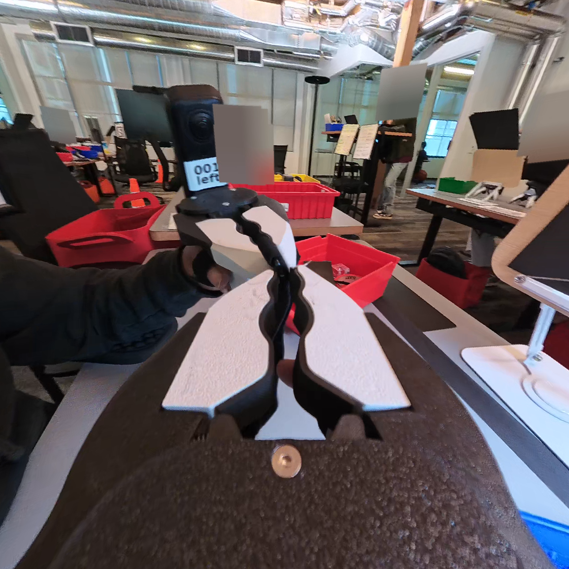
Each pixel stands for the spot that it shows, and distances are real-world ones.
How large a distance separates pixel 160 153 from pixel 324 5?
396.8cm

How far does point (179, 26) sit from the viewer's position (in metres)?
4.539

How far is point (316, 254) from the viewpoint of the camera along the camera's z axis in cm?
67.6

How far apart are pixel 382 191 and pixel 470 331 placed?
393.0 cm

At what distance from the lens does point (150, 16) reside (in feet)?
13.934

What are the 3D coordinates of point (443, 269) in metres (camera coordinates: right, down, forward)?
(1.188, -0.110, 1.825)

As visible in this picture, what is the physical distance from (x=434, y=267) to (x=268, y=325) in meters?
2.124

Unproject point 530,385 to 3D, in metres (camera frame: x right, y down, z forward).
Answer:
(0.385, 0.159, 0.378)

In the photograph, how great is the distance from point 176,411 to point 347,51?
6.993m

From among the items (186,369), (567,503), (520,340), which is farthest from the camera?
(520,340)

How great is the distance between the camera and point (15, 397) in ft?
1.022

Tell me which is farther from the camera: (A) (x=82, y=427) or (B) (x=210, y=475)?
(A) (x=82, y=427)

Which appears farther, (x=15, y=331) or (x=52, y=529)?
(x=15, y=331)

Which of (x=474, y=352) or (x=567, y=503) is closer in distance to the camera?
(x=567, y=503)

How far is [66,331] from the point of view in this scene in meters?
0.340

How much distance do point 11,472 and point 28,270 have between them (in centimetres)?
23.2

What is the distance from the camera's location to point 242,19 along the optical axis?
14.319ft

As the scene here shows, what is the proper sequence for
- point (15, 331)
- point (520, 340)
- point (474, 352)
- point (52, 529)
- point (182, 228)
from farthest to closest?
point (520, 340), point (474, 352), point (15, 331), point (182, 228), point (52, 529)

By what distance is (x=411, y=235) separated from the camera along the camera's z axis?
3.390 m

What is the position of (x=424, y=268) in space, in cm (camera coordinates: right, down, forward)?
(112.5, -12.5, 196.7)

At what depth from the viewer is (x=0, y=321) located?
0.307 metres

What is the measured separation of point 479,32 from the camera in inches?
150.63

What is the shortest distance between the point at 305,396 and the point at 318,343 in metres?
0.017
